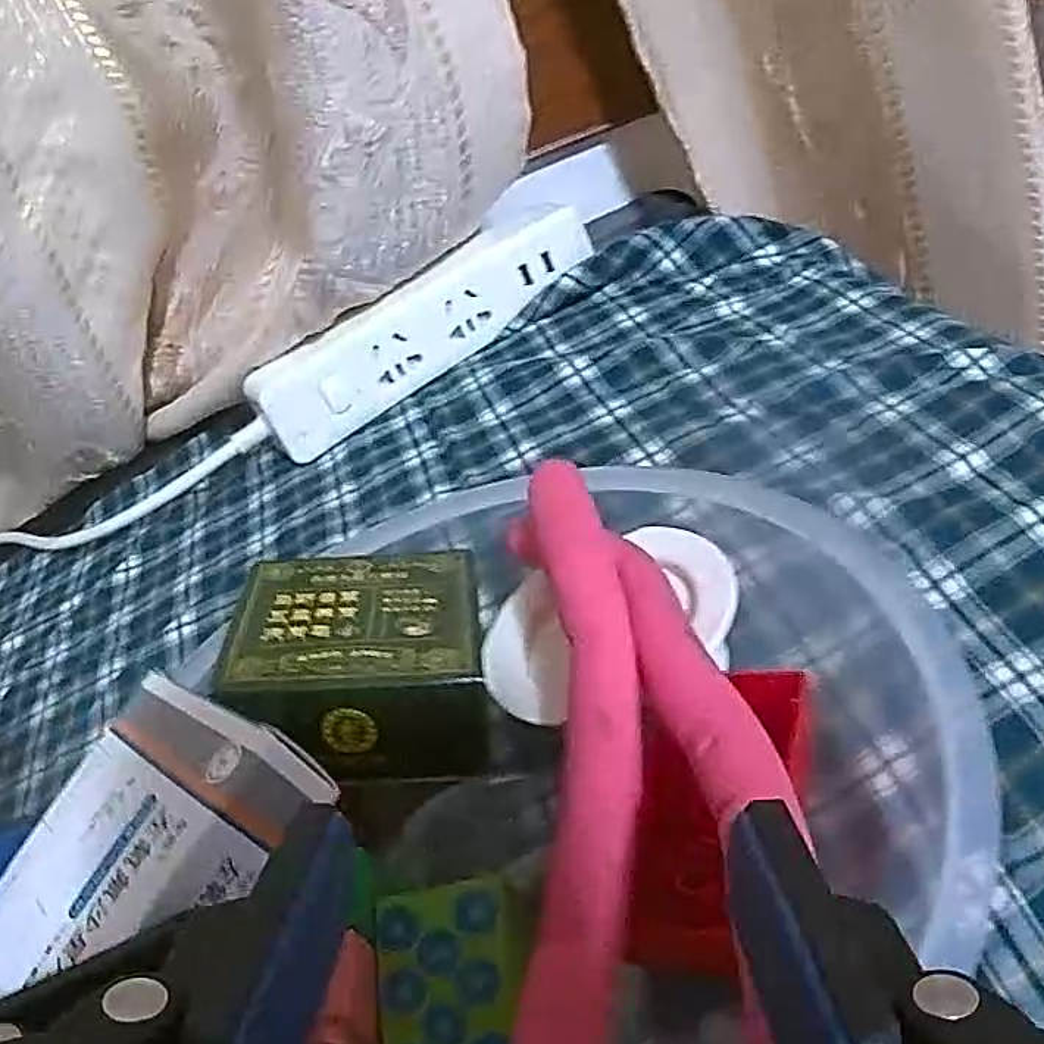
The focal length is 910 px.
> Given a 100 mm finger opening, is the dark green box at pixel 358,658 too wide?
(A) No
(B) Yes
(A) No
> Determine whether the dark green box at pixel 358,658 must move left or right to become horizontally centred in the image.
(A) left
(B) right
(B) right
> hey, quick one: if someone slid the dark green box at pixel 358,658 over to the white power strip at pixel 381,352, would it be getting closer to the camera or farther from it?
(A) closer
(B) farther
(B) farther
> is the green dotted block at pixel 447,943 closer to the camera than the white power strip or farther? pick one please
(A) closer
(B) farther
(A) closer
> The dark green box at pixel 358,658 doesn't move. Which direction in the frame, up or down, does the green dotted block at pixel 447,943 have to travel to reach it?
(A) up
(B) down
(A) up
